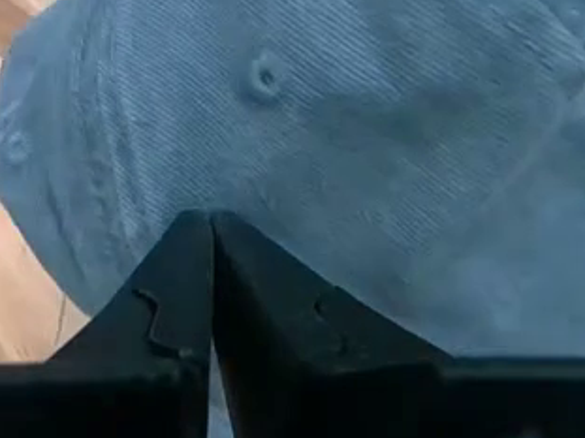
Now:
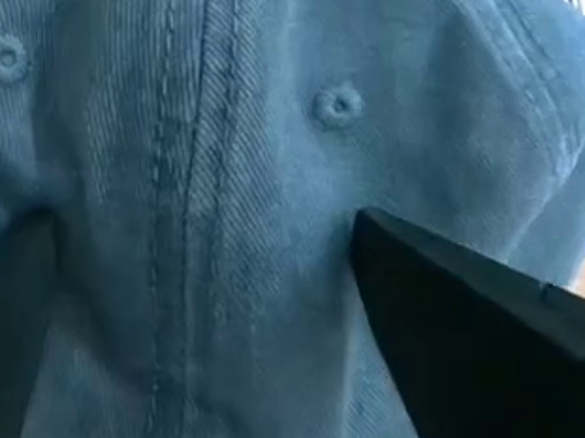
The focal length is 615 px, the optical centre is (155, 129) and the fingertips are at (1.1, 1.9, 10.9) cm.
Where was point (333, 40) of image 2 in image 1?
[244, 14]
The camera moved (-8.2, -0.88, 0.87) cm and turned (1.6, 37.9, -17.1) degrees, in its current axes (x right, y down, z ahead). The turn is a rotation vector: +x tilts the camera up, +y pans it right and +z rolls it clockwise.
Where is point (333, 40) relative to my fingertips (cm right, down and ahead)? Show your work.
Match in image 1: (244, 14)
Lens distortion: small
Without the rotation = (244, 14) rotated by (-1.6, -37.9, 17.1) degrees = (-153, -13)
Disparity in x = -153 − 333 = -486 px
Pixels from centre = -153 − 155 = -308 px
Depth = (focal length × move right − pixels from centre × move ahead) / disparity = (615 × (-8.2) − (-308) × 0.87) / (-486) = (-5043 − (-267.96)) / (-486) = -4775.04 / (-486) = 9.8 cm
Right of the camera = (x − centre x) × depth / focal length = (333 − 155) × 9.8 / 615 = 2.8 cm
Down from the camera = (y − centre y) × depth / focal length = (40 − 129) × 9.8 / 615 = -1.4 cm
Offset = (right, down, depth) − fingertips = (2.8, -1.4, 9.8) − (1.1, 1.9, 10.9) = (1.7, -3.3, -1.1) cm
If I closed now, would that point be between the fingertips? no
